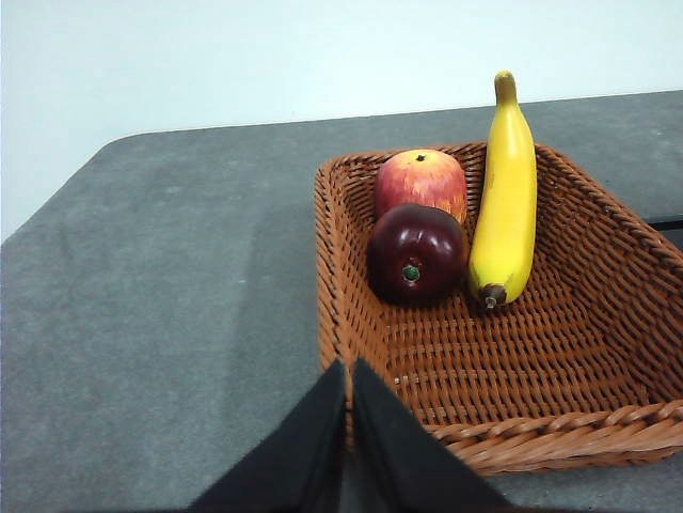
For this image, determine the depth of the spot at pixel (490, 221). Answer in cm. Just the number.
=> 32.1
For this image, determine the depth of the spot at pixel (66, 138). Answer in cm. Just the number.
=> 68.3
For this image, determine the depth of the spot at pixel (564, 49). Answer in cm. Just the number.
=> 69.0
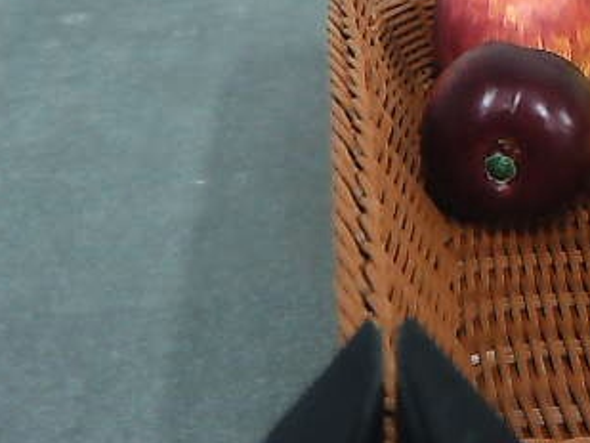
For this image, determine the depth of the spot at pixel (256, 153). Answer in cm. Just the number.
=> 38.7
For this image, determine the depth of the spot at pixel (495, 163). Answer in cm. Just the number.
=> 28.8
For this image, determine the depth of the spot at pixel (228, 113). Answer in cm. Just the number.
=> 41.8
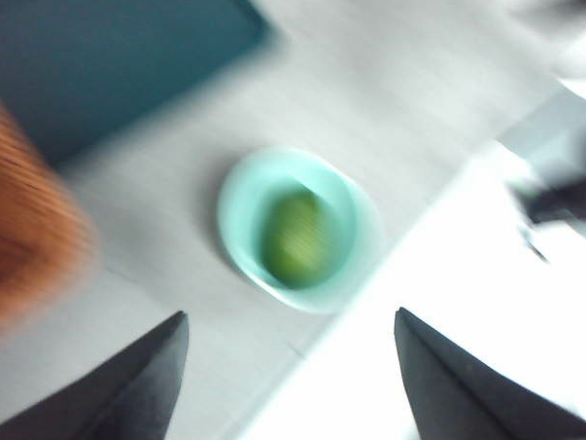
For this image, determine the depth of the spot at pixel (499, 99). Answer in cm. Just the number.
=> 56.3
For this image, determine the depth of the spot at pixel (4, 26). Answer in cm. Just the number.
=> 33.9
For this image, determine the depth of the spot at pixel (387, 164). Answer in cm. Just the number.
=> 46.1
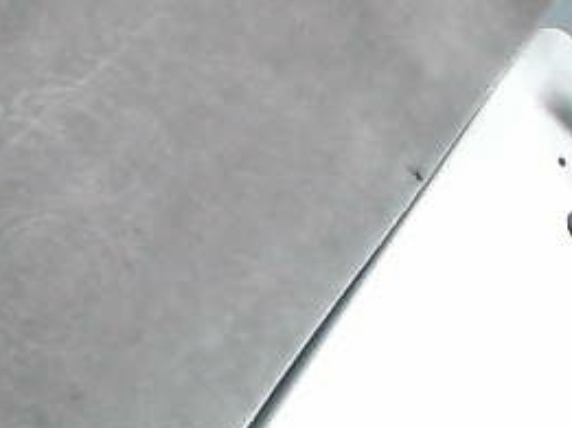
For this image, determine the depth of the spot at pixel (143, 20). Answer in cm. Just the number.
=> 44.7
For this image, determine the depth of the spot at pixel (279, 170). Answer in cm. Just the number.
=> 45.4
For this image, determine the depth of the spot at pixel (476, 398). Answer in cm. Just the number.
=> 46.3
